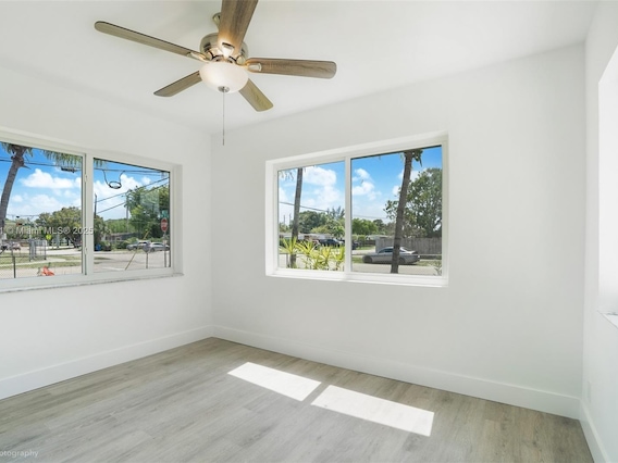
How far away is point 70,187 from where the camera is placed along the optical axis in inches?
122

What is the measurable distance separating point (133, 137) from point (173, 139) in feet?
1.57

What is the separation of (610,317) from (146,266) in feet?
13.1

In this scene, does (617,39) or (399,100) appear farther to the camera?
(399,100)

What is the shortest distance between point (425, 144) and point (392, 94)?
544mm

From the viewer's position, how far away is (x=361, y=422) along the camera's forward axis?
2.23 metres

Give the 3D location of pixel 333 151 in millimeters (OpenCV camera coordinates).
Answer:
(253, -831, 3385)

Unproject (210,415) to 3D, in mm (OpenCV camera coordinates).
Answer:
(-700, 1310, 2297)

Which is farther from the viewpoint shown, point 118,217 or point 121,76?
point 118,217

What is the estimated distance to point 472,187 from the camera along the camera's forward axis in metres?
2.61

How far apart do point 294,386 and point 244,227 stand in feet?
6.24

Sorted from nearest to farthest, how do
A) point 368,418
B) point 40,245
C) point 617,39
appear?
point 617,39
point 368,418
point 40,245

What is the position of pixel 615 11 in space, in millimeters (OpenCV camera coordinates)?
(1451, -1045, 1572)

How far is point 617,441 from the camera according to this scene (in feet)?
5.04

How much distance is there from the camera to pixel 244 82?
6.52 ft

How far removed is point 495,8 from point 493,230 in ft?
4.82

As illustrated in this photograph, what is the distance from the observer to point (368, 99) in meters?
3.07

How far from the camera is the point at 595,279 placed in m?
1.94

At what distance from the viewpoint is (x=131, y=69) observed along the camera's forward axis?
2536mm

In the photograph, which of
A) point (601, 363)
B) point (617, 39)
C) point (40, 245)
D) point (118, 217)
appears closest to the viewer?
point (617, 39)

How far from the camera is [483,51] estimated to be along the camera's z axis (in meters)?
2.34

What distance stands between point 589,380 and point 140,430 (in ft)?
9.47

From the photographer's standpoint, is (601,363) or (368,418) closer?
(601,363)
